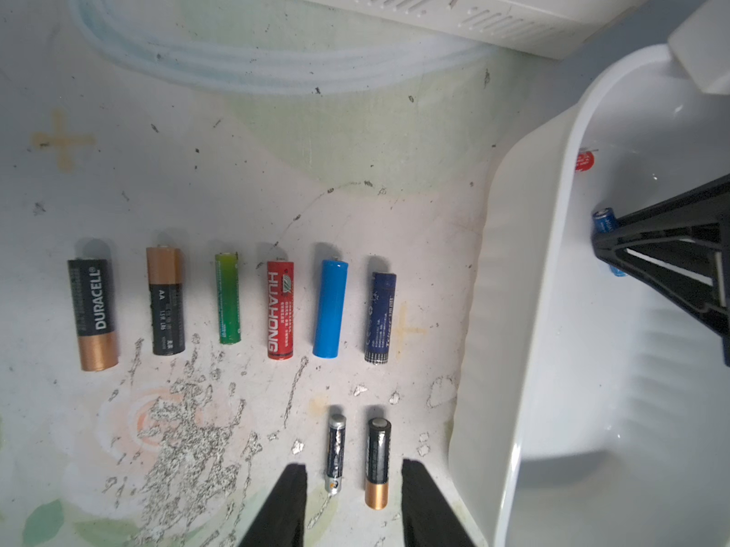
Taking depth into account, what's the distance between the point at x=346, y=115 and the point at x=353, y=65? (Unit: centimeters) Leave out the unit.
2
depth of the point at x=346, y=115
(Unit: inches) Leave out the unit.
6
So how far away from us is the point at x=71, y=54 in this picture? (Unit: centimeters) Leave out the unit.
13
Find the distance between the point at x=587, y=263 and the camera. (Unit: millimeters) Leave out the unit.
203
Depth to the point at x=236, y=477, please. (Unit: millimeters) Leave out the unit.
167
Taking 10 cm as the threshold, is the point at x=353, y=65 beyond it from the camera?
yes
